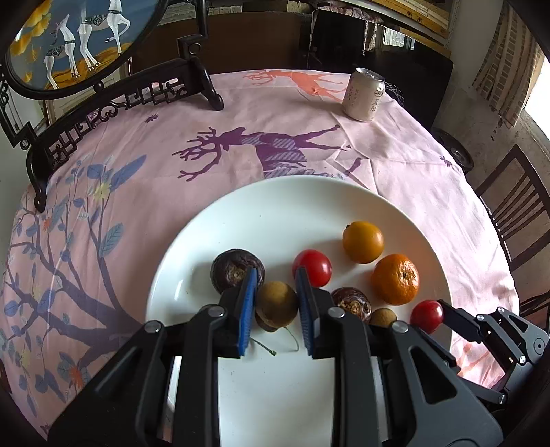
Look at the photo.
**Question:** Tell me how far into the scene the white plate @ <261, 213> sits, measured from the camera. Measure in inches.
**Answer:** approx. 7.3 inches

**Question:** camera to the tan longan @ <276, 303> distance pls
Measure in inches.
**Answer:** approx. 4.1 inches

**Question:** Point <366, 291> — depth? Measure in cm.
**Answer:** approx. 16.5 centimetres

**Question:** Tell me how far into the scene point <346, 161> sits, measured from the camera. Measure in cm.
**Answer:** approx. 24.6 centimetres

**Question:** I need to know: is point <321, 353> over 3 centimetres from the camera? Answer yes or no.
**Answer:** yes

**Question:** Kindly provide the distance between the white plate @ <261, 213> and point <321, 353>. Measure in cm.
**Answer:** approx. 13.4 centimetres

